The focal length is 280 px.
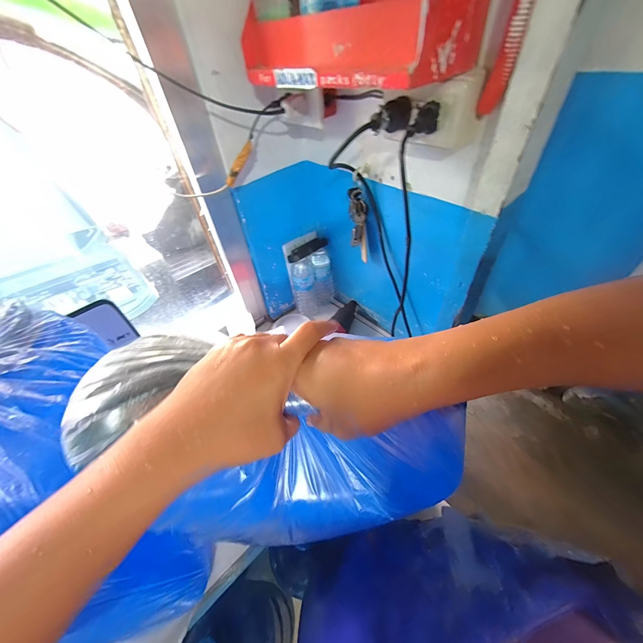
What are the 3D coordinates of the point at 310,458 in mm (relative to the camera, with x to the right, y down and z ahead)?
(-10, 121, 252)

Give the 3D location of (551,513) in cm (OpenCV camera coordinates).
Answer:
(96.2, 80.2, 119.1)

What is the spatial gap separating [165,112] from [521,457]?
70.43 inches

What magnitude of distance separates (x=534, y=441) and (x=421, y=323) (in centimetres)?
118.3

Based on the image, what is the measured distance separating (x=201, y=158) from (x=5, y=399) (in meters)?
0.45

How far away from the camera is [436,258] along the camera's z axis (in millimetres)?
527

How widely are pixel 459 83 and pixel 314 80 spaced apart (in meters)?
0.17

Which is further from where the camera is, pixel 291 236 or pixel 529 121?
pixel 291 236

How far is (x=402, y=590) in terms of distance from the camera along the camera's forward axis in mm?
229

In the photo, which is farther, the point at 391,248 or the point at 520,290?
the point at 520,290

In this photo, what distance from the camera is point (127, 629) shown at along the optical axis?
0.33 meters

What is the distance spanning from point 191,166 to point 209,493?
1.712 feet

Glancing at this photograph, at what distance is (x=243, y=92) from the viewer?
1.592 feet

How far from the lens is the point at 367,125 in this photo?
376mm

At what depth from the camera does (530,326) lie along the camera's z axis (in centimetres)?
17.0

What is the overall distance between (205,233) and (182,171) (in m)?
0.12

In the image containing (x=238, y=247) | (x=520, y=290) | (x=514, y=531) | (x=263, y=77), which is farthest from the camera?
(x=520, y=290)

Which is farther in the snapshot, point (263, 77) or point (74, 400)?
point (263, 77)

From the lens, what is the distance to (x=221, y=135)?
51.2 cm

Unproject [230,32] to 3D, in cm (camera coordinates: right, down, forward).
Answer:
(-13.5, -42.9, 42.3)

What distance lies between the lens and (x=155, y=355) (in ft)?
0.75

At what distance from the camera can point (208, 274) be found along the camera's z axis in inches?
25.76

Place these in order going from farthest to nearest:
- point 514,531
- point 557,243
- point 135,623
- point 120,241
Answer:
1. point 557,243
2. point 120,241
3. point 135,623
4. point 514,531
